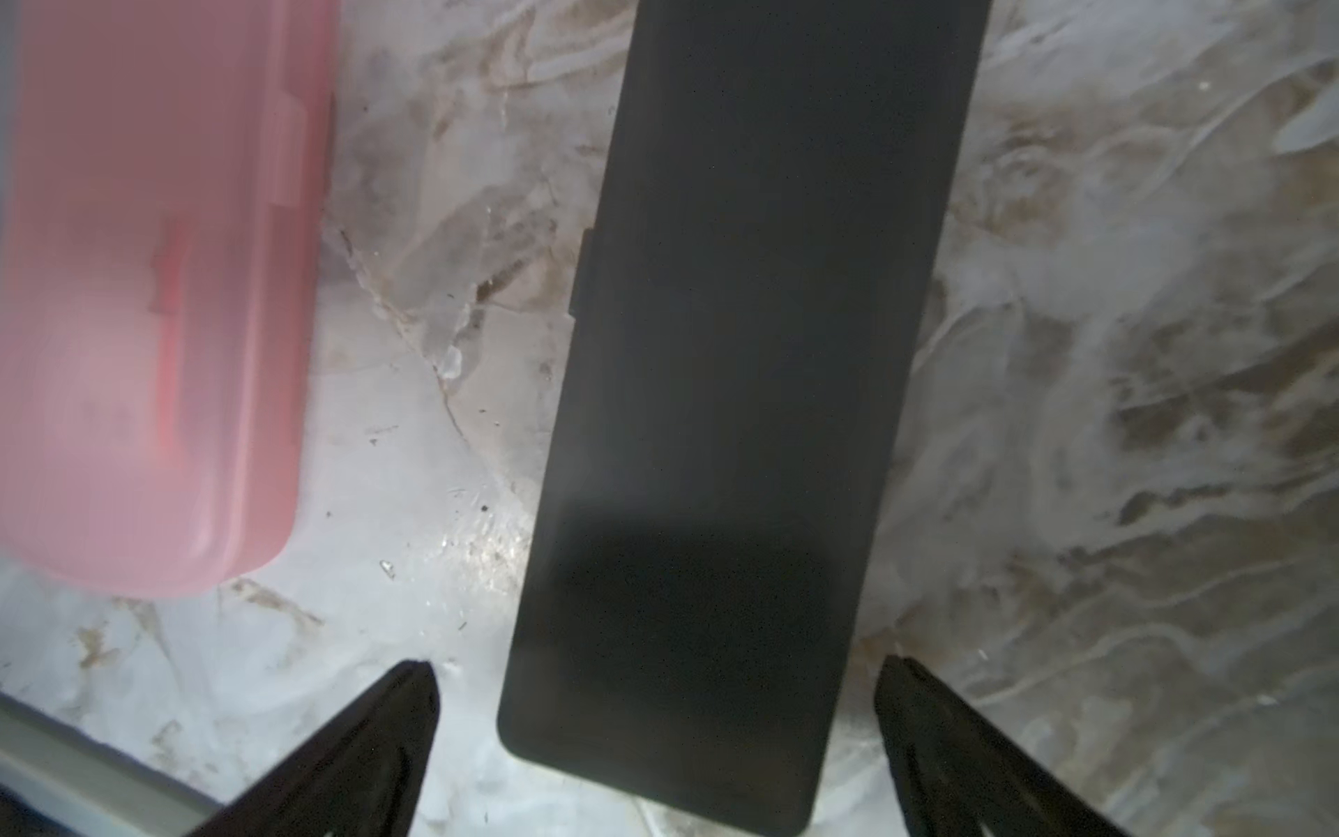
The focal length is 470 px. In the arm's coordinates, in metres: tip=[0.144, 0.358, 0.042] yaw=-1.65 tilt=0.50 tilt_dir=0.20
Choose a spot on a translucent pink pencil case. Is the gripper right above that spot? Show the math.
Translucent pink pencil case: at (164, 169)
Where the gripper would land: (663, 682)
Gap right in the image: about -0.126 m
Gap up in the image: about 0.107 m
Image right, in the arm's axes = (cos(yaw), sin(yaw)) = (cos(-1.65), sin(-1.65)) = (-0.079, -0.997)
Image up, in the arm's axes = (-sin(yaw), cos(yaw)) = (0.997, -0.079)
Move = gap right * image right + gap up * image up = -0.126 * (-0.079, -0.997) + 0.107 * (0.997, -0.079) = (0.117, 0.117) m
Goal = tip + move = (0.144, 0.358) + (0.117, 0.117) = (0.261, 0.475) m
Distance to move = sqrt(0.117^2 + 0.117^2) = 0.165 m
Lined up (within 0.02 m)? 0.165 >= 0.02, so no
